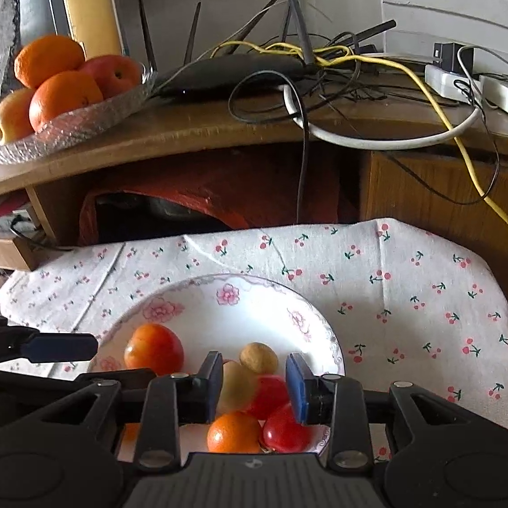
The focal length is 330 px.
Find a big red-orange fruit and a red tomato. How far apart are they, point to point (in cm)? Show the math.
Big red-orange fruit: at (154, 347), depth: about 21.8 cm
Red tomato: at (271, 393), depth: about 19.3 cm
Difference in the image plane: about 8.2 cm
Depth difference = 21.8 - 19.3 = 2.5 cm
Straight-line distance = sqrt(difference in the image plane^2 + depth difference^2) = sqrt(8.2^2 + 2.5^2) = 8.6 cm
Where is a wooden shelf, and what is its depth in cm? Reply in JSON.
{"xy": [205, 139], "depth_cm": 26.8}
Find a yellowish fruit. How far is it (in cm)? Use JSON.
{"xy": [234, 385], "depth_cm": 19.3}
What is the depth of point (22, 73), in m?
0.264
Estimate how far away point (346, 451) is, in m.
0.060
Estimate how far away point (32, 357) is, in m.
0.156
